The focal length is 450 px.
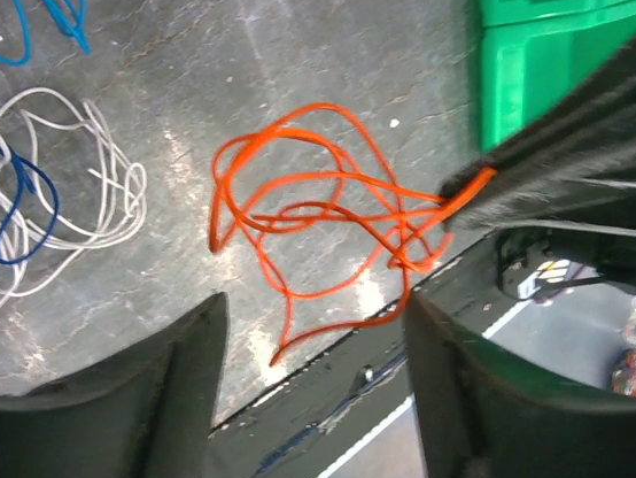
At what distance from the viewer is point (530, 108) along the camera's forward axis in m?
0.434

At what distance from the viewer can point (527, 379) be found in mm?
77

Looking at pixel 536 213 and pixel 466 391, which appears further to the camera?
pixel 536 213

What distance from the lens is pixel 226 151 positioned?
0.272 m

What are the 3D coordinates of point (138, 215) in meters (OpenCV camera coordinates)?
(-0.101, -0.013, 0.253)

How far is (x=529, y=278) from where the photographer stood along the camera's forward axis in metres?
0.508

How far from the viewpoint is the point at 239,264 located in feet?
0.979

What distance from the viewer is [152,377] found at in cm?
8.3

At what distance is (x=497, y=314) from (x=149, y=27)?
440mm

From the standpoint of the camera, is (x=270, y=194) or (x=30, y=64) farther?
(x=270, y=194)

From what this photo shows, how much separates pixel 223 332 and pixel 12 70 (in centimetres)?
16.3

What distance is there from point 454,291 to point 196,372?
37.3cm

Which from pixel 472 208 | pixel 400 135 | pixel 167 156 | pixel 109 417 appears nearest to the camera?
pixel 109 417

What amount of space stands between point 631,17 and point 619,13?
88 mm

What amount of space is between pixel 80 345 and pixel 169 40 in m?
0.175

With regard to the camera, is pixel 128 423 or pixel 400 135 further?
pixel 400 135

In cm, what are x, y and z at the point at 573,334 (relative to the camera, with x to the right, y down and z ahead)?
(37.1, 13.9, 64.5)

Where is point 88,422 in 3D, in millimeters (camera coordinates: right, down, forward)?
(-31, 25, 60)

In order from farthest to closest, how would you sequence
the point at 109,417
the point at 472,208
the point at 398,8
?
the point at 398,8 → the point at 472,208 → the point at 109,417

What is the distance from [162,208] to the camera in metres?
0.259

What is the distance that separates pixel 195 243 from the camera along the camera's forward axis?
277 mm

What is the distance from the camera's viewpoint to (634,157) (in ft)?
0.373

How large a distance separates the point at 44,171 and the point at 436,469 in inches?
8.57
